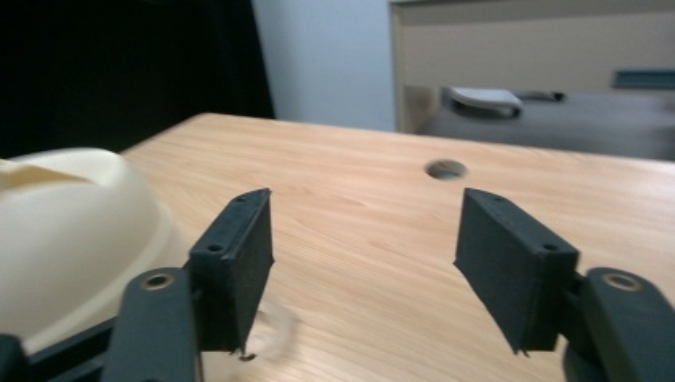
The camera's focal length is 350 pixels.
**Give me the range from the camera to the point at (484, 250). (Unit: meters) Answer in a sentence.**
It's 0.1 m away.

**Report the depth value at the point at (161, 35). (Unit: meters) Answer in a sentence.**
The depth is 1.5 m.

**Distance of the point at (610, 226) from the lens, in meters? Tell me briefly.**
Around 0.3 m.

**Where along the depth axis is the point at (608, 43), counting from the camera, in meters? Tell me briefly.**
About 1.1 m from the camera.

